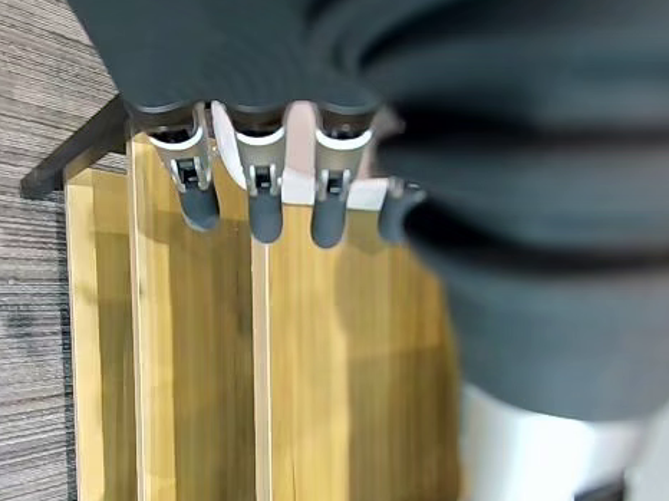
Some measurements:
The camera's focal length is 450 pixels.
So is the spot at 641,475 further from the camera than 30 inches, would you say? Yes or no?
No.
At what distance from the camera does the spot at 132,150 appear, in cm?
39.5 centimetres.
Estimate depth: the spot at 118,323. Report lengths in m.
0.546 metres.
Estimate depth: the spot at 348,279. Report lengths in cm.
32.6 centimetres.
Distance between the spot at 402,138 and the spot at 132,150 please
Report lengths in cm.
38.0 centimetres.
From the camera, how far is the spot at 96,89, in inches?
25.6 inches.
